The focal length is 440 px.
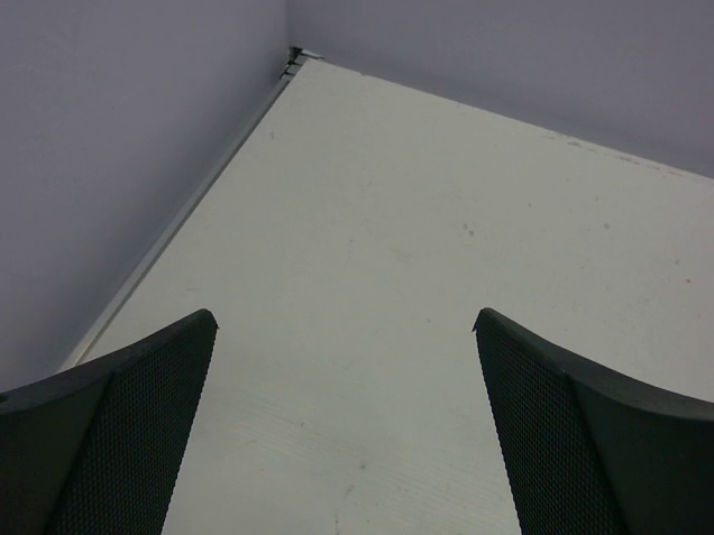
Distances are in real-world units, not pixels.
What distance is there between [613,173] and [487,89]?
0.723 feet

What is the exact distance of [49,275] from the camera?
38.3 cm

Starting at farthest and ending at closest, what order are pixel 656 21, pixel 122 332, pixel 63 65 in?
pixel 656 21 > pixel 122 332 > pixel 63 65

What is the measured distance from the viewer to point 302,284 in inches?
17.95

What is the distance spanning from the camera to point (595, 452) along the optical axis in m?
0.075

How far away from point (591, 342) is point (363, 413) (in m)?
0.251

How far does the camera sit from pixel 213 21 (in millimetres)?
504

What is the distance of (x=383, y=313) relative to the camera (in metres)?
0.445

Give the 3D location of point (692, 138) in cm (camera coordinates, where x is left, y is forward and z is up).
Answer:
(-48.0, 61.2, 18.5)

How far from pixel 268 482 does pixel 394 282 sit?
22.6 centimetres

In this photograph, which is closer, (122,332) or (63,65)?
(63,65)

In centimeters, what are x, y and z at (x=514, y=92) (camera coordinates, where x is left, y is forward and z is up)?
(-23.7, 65.0, 26.3)

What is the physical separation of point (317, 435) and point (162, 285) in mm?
216

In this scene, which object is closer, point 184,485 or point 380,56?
point 184,485

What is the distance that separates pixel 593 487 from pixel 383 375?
0.338 metres

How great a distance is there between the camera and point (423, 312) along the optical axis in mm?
450

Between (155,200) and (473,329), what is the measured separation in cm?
37.4

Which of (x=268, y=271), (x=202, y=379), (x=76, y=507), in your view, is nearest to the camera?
(x=76, y=507)

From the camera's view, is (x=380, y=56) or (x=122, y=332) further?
(x=380, y=56)

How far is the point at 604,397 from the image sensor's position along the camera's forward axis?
0.076 metres

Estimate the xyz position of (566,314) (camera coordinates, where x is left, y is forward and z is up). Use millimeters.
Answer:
(-225, 465, -51)

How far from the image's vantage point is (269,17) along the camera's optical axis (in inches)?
24.71

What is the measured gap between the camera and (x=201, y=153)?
0.553 meters
